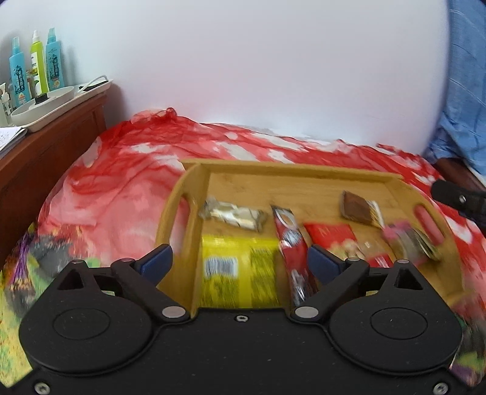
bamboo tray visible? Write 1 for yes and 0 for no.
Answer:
1
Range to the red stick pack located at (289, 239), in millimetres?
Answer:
219 millimetres
